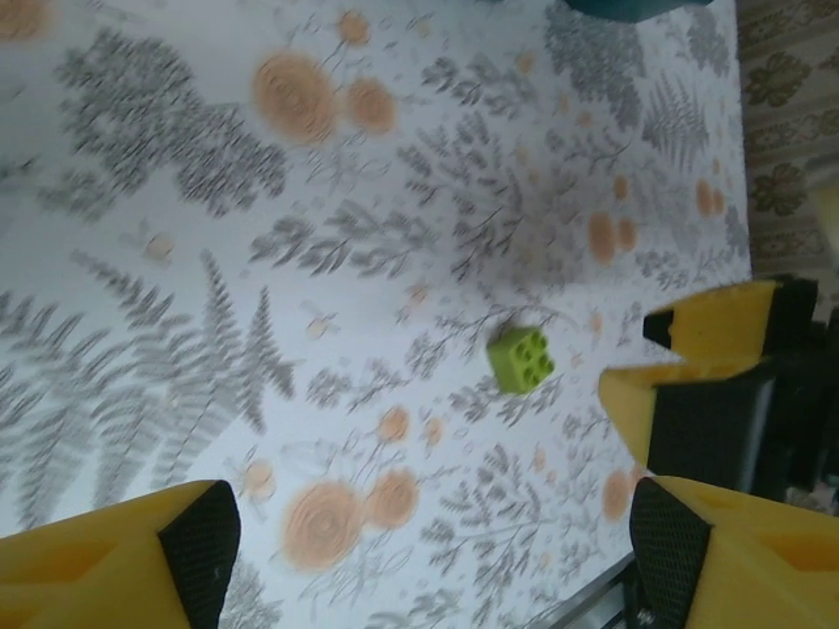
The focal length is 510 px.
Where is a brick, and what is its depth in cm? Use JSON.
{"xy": [521, 358], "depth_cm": 29.5}
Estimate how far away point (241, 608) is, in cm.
20.7
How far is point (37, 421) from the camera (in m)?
0.166
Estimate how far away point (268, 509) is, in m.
0.216
